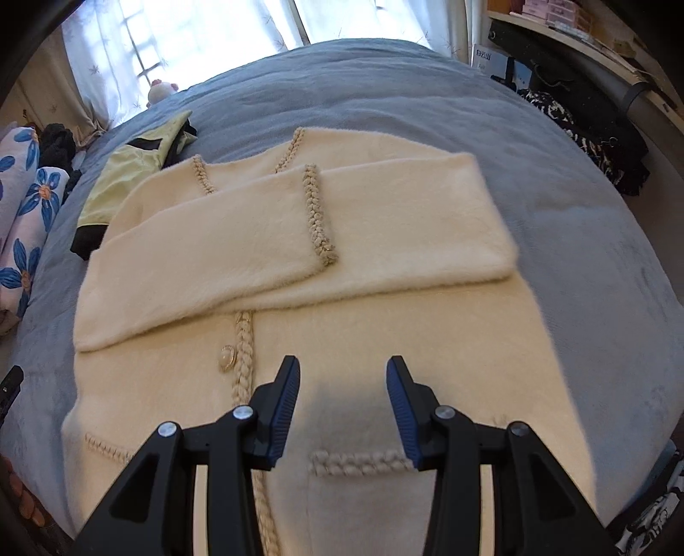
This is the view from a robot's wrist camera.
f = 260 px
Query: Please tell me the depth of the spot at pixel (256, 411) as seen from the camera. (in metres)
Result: 0.078 m.
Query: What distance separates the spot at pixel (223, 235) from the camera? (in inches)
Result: 9.5 in.
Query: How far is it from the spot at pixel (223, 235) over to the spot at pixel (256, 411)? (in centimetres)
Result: 21.1 cm.
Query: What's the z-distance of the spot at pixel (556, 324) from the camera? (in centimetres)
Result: 18.0 cm.
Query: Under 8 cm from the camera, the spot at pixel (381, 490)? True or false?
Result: False.
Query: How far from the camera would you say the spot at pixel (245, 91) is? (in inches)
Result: 18.7 in.
